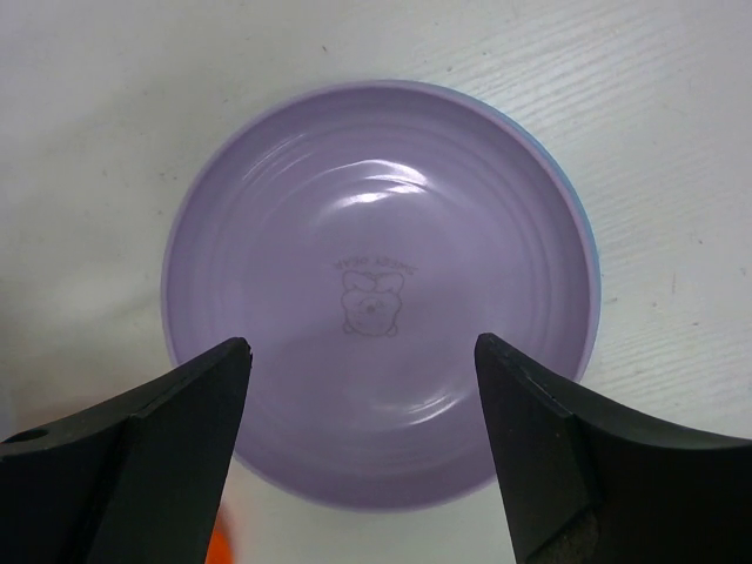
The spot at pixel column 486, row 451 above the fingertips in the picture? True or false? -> false
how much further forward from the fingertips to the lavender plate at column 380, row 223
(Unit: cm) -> about 8.2 cm
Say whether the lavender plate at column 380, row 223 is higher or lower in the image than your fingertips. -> higher
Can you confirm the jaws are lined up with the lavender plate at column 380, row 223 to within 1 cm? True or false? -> false
